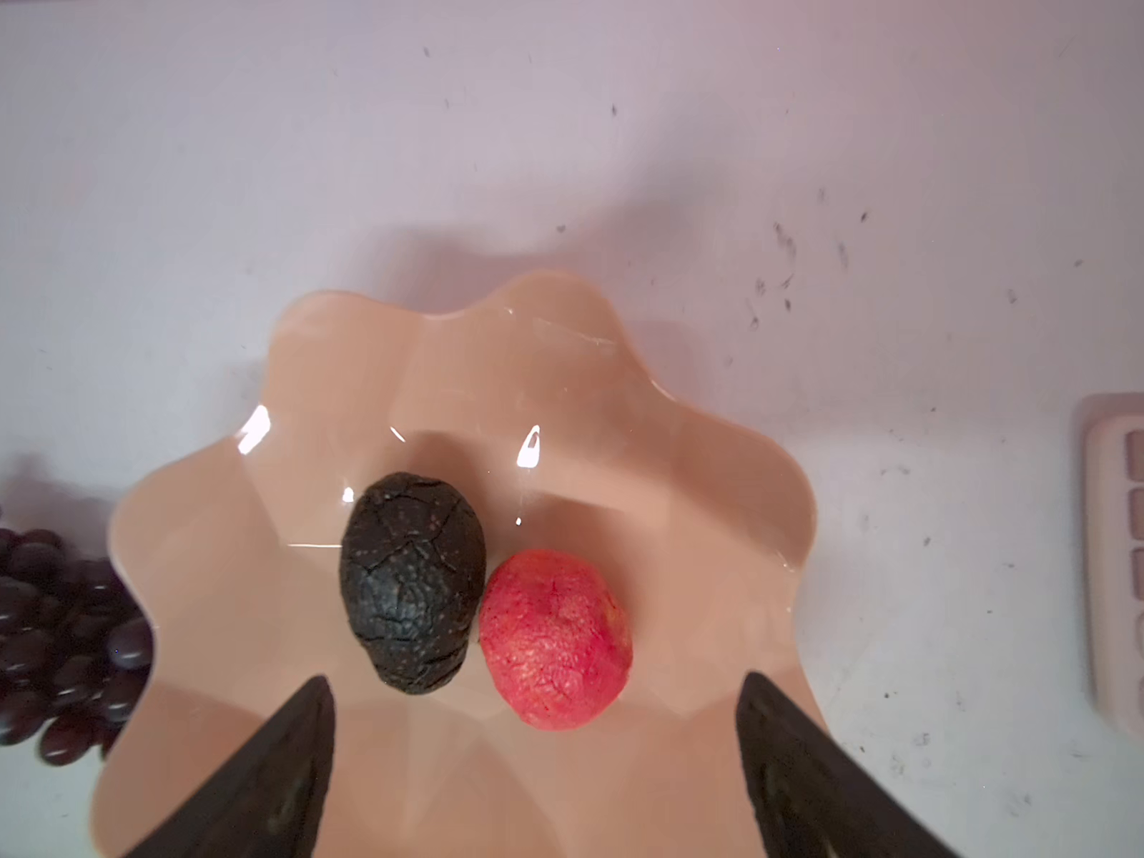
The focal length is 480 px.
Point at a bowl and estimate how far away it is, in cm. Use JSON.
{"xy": [538, 356], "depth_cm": 19.9}
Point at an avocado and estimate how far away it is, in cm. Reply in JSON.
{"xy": [411, 583], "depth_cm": 18.1}
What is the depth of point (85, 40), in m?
0.29
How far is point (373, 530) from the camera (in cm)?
18.3
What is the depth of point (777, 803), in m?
0.08
